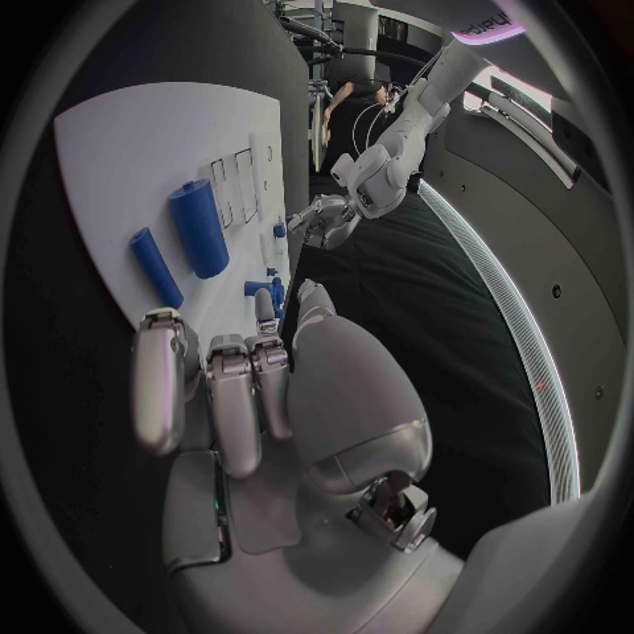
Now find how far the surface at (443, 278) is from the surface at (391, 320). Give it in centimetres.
67 centimetres or so.

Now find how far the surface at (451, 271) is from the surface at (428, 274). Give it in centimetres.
29 centimetres or so.

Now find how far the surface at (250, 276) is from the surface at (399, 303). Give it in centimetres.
98 centimetres or so.

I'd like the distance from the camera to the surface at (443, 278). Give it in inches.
Depth: 46 inches.

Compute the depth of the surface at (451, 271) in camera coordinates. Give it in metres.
Estimated at 1.22 metres.

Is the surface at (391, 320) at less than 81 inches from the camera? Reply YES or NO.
YES

